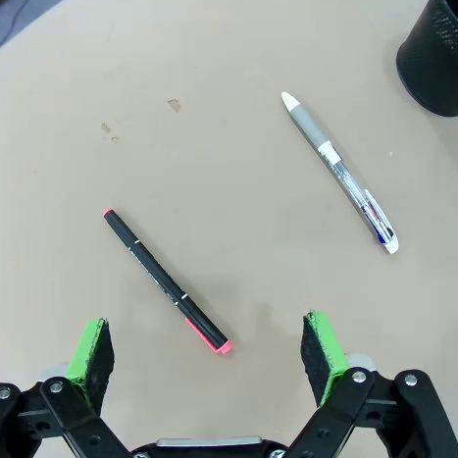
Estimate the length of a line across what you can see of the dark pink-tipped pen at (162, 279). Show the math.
Actual size ≈ 13.2 cm
Edge pixels: (104, 213), (227, 352)
Size in pixels = √((227 - 104)² + (352 - 213)²) = 186 px
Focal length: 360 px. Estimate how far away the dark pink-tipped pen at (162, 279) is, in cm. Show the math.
Distance from the camera = focal length × actual size / size in pixels = 360 × 13.2 / 186 = 25.5 cm
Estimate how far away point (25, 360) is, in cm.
26.1
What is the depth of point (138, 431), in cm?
24.1
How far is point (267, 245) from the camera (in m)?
0.244
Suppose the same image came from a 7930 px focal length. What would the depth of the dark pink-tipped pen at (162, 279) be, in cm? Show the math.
Distance from the camera = focal length × actual size / size in pixels = 7930 × 13.2 / 186 = 562.8 cm
